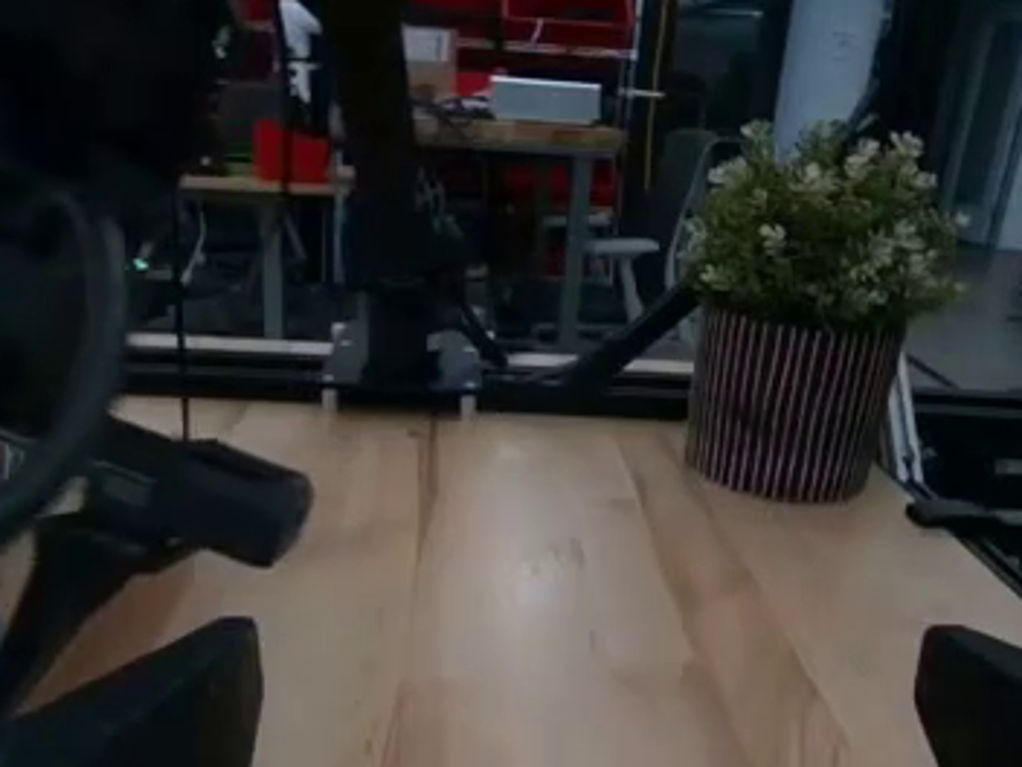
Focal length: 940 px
**Question:** If this photo were printed on thin paper and viewed from the printed side, on which side would the potted plant be: right or left?
**Answer:** Right.

**Question:** Where, right or left, would the potted plant be in a left-right mirrored copy of the picture?
**Answer:** Left.

